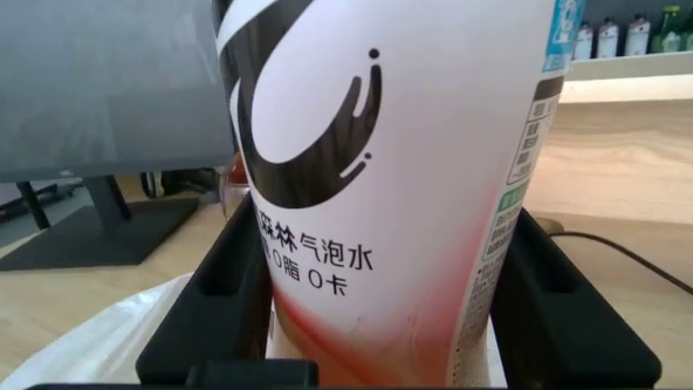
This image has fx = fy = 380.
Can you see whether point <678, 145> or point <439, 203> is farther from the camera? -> point <678, 145>
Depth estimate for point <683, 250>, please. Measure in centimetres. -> 38.0
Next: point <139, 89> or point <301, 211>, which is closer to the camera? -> point <301, 211>
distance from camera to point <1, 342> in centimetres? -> 40.8
